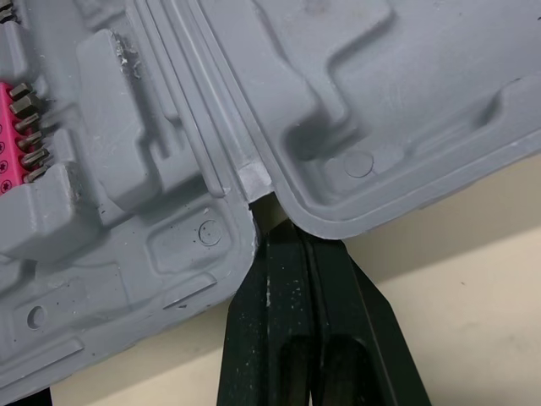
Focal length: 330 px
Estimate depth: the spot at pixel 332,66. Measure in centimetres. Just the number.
9

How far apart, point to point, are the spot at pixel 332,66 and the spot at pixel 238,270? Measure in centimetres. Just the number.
6

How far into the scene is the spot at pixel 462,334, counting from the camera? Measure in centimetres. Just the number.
9

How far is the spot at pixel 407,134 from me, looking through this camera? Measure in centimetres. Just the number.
9

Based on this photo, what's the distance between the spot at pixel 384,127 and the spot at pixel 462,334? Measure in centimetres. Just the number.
6

